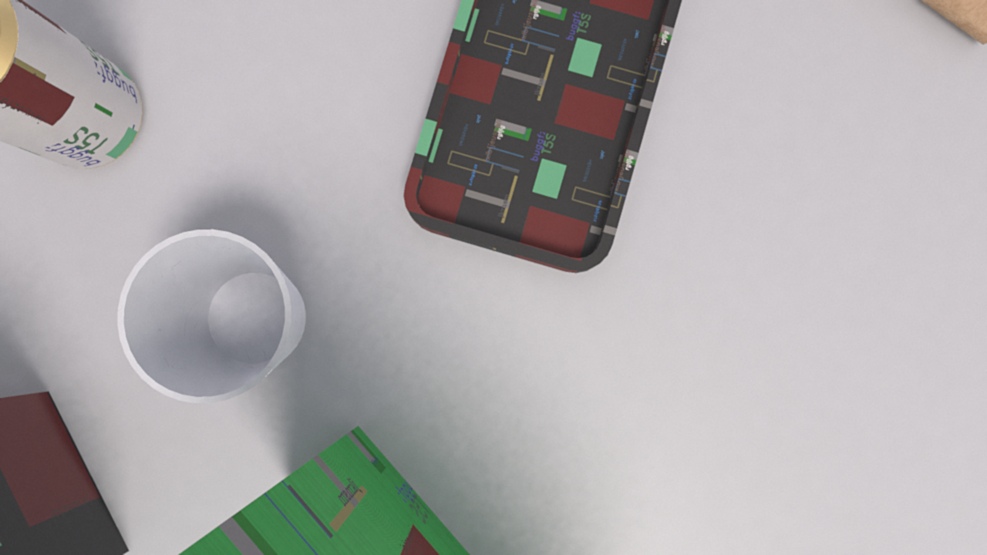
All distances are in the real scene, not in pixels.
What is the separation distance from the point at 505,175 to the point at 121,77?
0.732 ft

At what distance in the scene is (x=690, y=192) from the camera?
43.2 cm

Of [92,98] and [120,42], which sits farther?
[120,42]

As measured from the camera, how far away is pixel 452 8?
0.440 metres

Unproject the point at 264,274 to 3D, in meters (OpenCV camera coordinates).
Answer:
(-0.132, -0.002, 0.424)

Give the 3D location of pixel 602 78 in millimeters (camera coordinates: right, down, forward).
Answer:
(64, -117, 433)

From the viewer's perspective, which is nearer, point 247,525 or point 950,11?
point 247,525

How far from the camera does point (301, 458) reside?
42.1 cm

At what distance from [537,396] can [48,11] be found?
0.370m

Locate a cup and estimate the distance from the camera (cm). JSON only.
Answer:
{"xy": [207, 316], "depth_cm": 42.2}

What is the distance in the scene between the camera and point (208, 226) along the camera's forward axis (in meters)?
0.430

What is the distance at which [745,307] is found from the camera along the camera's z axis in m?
0.427

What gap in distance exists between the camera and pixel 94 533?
396 millimetres

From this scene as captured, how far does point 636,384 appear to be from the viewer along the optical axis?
16.69 inches

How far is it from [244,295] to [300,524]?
201 millimetres

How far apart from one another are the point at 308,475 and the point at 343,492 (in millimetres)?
26

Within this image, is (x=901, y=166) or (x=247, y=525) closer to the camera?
(x=247, y=525)

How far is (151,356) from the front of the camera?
1.187ft
